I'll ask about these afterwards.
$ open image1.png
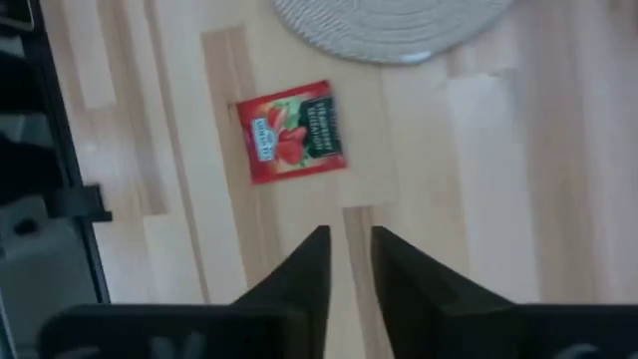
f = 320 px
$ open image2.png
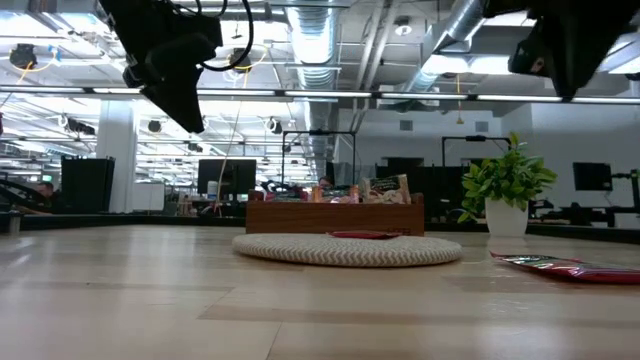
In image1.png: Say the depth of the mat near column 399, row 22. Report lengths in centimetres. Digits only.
21.7
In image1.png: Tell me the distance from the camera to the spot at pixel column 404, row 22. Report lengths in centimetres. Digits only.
21.7
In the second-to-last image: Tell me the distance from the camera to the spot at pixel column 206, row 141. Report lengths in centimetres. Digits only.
26.2
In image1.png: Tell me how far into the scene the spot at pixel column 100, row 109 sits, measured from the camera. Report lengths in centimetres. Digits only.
27.7
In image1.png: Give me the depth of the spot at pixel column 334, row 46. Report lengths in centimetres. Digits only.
22.7
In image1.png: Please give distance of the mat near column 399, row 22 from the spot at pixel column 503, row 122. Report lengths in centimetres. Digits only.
9.9
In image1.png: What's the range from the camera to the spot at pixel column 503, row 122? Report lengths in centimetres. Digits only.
22.0
